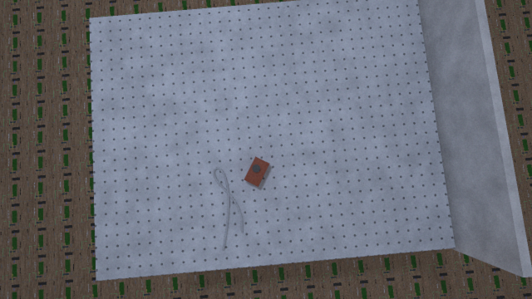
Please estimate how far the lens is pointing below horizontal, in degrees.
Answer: 84 deg
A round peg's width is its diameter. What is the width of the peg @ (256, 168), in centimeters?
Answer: 2.1 centimeters
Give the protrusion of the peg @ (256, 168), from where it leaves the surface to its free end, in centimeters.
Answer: 0.6 centimeters
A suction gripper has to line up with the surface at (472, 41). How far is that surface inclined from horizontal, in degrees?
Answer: 90 deg
